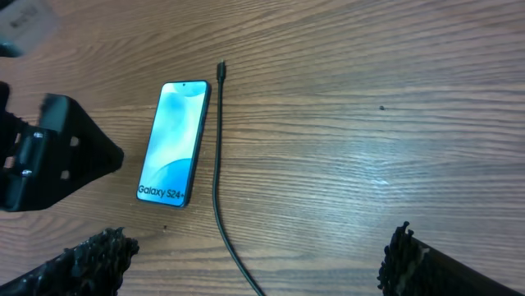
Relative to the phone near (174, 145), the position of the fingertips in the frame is lower.
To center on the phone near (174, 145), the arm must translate left.
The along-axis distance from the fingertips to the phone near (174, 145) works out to 22.4 cm.
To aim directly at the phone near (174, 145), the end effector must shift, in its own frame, down.
